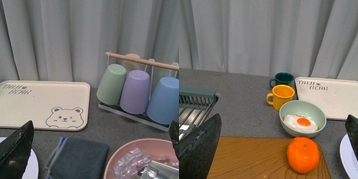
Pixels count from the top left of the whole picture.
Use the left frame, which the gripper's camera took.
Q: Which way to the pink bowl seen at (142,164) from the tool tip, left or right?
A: right
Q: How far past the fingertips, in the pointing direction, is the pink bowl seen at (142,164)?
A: 111 mm
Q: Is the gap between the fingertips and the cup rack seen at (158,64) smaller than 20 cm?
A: no
